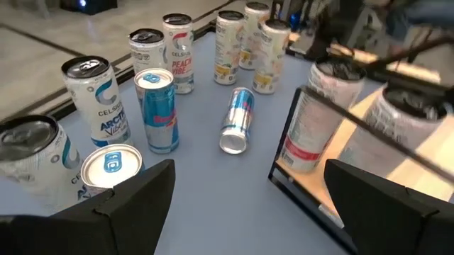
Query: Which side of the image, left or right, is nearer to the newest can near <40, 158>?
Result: left
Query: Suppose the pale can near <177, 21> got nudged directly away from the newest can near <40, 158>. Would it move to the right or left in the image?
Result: right
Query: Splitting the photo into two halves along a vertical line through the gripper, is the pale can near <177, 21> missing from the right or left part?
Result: right
